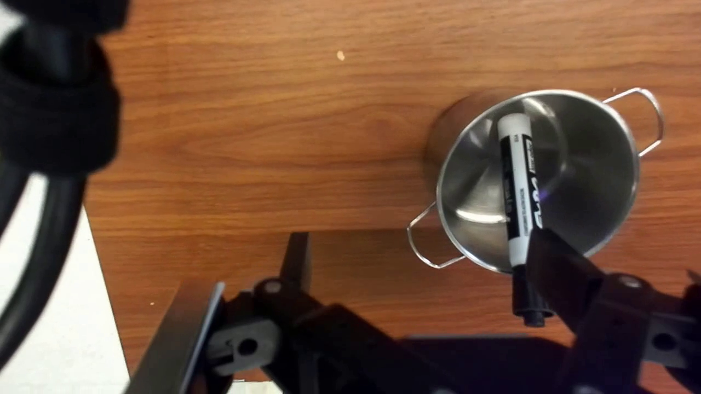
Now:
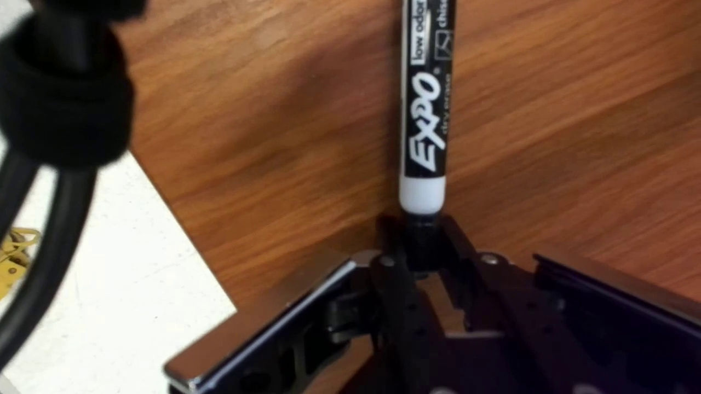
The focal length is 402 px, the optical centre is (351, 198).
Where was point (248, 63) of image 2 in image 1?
[147, 127]
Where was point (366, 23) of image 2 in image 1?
[215, 133]
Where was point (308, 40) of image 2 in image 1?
[182, 129]
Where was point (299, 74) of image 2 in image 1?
[173, 143]
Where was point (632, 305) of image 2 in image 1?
on the gripper
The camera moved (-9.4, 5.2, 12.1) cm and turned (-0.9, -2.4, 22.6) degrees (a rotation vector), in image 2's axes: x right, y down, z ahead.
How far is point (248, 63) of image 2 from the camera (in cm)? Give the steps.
Same point in image 1: (147, 127)
Lens distortion: small
Corrected for the turn = (147, 127) rotated by (0.9, 2.4, -22.6) degrees = (155, 201)
Disparity in y = 201 - 63 = 138 px
Pixels from centre = 201 - 198 = 3 px
Depth = (focal length × move down - pixels from centre × move ahead) / disparity = (402 × 5.2 - 3 × 12.1) / 138 = (2090.4 - 36.3) / 138 = 2054.1 / 138 = 14.9 cm
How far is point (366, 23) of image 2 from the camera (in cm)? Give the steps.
Same point in image 1: (215, 133)
Lens distortion: small
Corrected for the turn = (215, 133) rotated by (0.9, 2.4, -22.6) degrees = (217, 181)
Disparity in y = 181 - 23 = 158 px
Pixels from centre = 181 - 198 = -17 px
Depth = (focal length × move down - pixels from centre × move ahead) / disparity = (402 × 5.2 - (-17) × 12.1) / 158 = (2090.4 - (-205.7)) / 158 = 2296.1 / 158 = 14.5 cm
